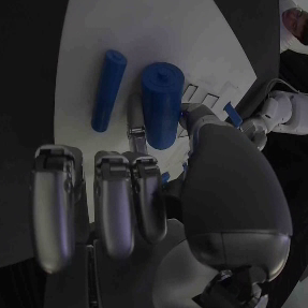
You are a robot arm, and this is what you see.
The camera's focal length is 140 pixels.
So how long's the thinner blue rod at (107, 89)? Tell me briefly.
From one end to the other, the thinner blue rod at (107, 89) is roughly 5.1 cm.
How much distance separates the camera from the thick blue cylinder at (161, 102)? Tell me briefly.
Along the camera's viewing axis, the thick blue cylinder at (161, 102) is 10.3 cm out.
